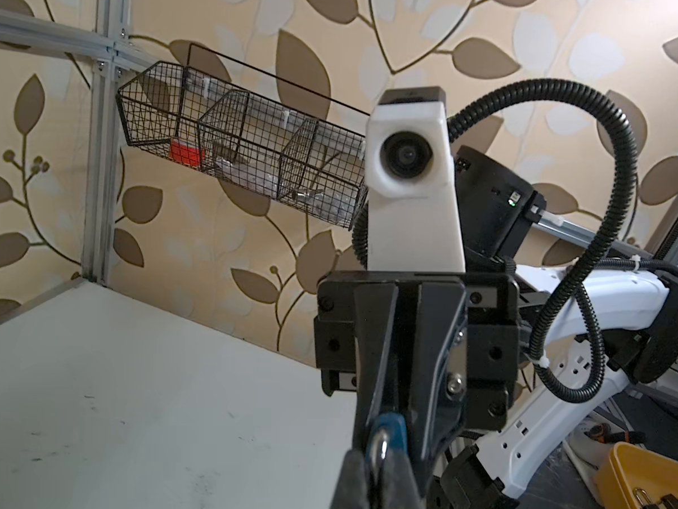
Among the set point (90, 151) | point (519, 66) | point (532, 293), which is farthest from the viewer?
point (90, 151)

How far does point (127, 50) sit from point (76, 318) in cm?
44.4

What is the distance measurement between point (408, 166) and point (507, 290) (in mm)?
75

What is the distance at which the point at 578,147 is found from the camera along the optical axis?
23.70 inches

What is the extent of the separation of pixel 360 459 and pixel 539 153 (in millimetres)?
666

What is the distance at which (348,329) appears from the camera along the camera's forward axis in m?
0.19

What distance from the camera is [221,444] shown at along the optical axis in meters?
0.56

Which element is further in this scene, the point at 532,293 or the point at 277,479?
the point at 277,479

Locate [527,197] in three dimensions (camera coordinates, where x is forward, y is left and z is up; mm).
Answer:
(230, -122, 34)

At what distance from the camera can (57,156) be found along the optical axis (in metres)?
0.70

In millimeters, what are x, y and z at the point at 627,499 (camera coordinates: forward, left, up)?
(566, -477, -377)

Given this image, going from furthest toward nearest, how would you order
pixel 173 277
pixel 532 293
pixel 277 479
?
pixel 173 277 → pixel 277 479 → pixel 532 293

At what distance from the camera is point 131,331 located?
71.3cm

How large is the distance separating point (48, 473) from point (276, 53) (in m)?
0.64

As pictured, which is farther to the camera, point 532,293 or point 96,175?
point 96,175

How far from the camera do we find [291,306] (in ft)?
2.70

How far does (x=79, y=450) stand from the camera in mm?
508

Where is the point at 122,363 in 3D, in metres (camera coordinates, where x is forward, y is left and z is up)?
(0.648, 0.344, -0.165)

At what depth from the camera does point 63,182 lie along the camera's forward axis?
72.4 cm

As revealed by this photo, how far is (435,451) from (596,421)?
2.782 ft

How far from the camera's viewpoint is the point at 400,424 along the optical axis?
109 millimetres

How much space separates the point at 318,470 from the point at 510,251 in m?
0.46

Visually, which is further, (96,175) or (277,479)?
(96,175)
